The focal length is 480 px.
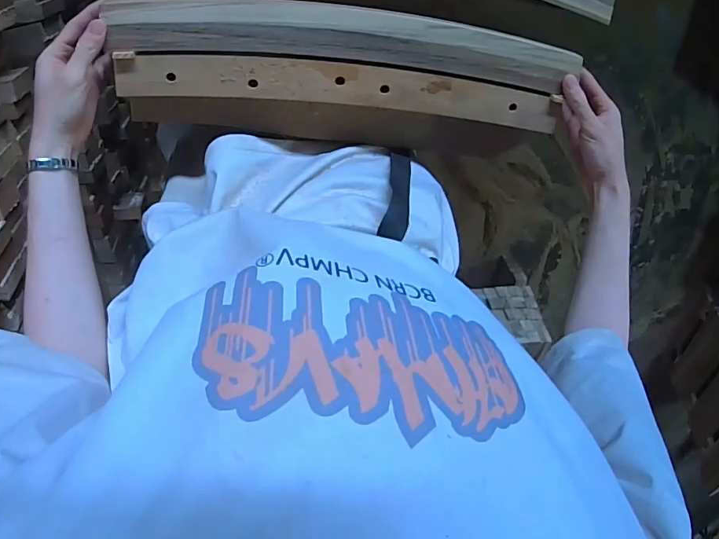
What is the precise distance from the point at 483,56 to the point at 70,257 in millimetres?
418

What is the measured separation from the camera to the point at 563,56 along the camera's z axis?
1.401 ft

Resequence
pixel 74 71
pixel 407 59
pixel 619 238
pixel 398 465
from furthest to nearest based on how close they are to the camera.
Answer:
pixel 619 238 → pixel 407 59 → pixel 74 71 → pixel 398 465

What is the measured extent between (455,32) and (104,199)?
0.517 m

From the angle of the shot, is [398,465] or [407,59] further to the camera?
[407,59]

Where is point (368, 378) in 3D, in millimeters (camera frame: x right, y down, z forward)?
(6, 53, 232)

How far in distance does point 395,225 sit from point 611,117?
28.5 centimetres

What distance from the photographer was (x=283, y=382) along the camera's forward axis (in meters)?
0.218

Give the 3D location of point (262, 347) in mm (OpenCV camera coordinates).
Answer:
(-47, 39, 232)

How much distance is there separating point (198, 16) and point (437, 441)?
0.369 meters

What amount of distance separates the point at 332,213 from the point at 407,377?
0.215 meters

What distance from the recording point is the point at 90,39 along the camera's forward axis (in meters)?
0.336

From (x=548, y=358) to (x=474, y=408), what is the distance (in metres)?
0.228

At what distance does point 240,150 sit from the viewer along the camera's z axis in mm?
450

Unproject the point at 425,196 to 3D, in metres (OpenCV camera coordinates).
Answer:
(0.067, -0.071, 0.474)

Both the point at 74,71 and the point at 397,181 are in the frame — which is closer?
the point at 74,71

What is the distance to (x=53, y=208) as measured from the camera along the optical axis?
1.145ft

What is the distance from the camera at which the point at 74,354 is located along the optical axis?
1.132ft

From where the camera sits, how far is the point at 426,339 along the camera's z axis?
270 millimetres

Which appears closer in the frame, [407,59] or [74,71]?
[74,71]

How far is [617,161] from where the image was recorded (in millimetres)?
450

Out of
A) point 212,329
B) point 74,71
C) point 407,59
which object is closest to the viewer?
point 212,329

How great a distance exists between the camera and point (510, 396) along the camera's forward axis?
25.6 centimetres
